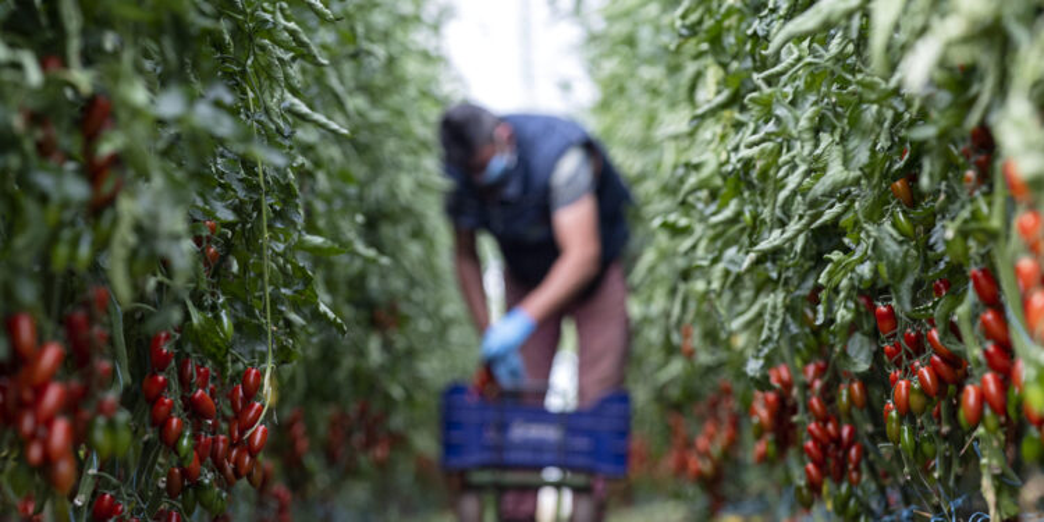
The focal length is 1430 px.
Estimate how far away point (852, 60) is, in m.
2.442
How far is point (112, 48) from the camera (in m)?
2.197
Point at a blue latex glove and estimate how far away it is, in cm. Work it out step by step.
Pixel: (507, 347)
Endpoints: (501, 386), (515, 308)
Size in the image = sqrt((515 - 501)^2 + (386 - 308)^2) = 79 px
Actual size ≈ 21.7 cm
Distance = focal length * actual size / size in the image = 1430 * 21.7 / 79 = 392.8 cm
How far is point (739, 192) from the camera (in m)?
2.781
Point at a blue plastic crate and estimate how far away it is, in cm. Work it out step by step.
Pixel: (535, 435)
Endpoints: (443, 429), (628, 439)
Size in the image = sqrt((628 - 443)^2 + (439 - 429)^2) = 185 px
Actual size ≈ 49.3 cm
Distance = focal length * actual size / size in the image = 1430 * 49.3 / 185 = 381.1 cm
